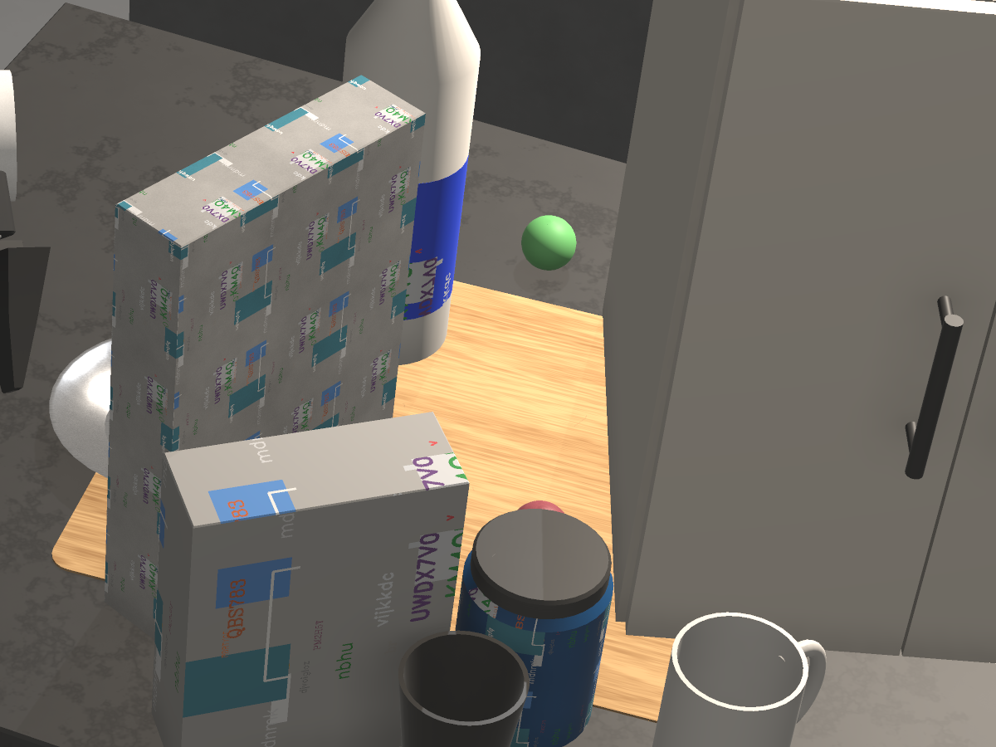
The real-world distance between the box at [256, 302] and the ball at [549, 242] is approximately 0.46 m.
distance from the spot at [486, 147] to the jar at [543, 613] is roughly 0.64 m
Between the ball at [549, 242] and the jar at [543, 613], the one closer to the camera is the jar.
